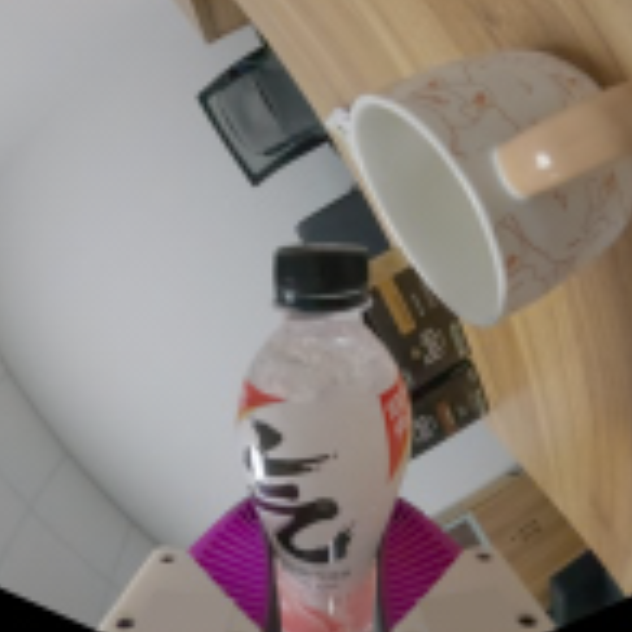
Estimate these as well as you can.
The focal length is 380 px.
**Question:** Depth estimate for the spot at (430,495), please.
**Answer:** 208.6 cm.

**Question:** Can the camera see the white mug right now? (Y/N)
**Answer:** Y.

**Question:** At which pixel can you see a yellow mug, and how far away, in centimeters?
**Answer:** Yellow mug not visible.

